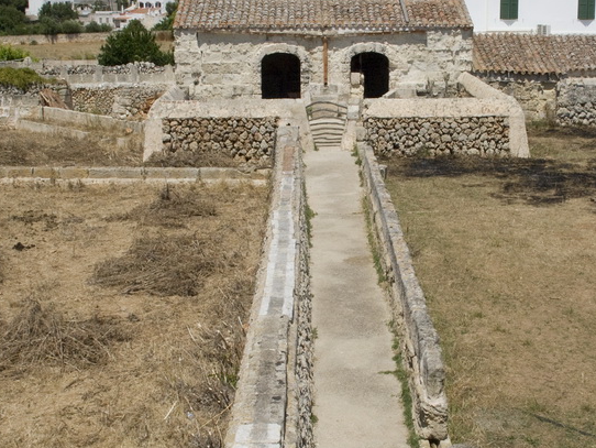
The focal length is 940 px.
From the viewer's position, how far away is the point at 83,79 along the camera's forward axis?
115 feet

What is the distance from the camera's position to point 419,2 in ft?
87.6

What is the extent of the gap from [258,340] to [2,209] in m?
10.4

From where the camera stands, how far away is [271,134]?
19.1 metres

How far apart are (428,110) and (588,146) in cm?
452

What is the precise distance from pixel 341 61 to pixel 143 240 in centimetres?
1361

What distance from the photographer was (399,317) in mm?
8846

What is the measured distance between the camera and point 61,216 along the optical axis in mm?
15434

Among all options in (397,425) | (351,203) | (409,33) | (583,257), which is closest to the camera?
(397,425)

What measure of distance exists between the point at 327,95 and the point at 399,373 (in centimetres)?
1253

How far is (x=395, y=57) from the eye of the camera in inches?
1010

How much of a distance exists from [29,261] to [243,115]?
7.58 meters

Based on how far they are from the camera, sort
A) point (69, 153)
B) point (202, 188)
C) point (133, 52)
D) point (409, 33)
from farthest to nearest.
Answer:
1. point (133, 52)
2. point (409, 33)
3. point (69, 153)
4. point (202, 188)

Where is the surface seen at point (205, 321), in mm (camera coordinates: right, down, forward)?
(-943, 1001, 9736)

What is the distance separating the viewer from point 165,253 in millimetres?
12074

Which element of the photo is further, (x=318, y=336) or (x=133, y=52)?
(x=133, y=52)

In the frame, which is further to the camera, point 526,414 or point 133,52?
point 133,52

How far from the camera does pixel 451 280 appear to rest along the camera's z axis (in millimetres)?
10716

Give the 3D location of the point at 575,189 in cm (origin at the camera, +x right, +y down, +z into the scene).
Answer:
(485, -60, 1620)

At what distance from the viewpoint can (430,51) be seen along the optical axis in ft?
84.2

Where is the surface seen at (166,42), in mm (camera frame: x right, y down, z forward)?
(-7694, -10691, 56586)

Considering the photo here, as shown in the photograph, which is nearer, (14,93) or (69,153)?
(69,153)

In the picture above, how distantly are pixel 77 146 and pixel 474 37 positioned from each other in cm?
1191
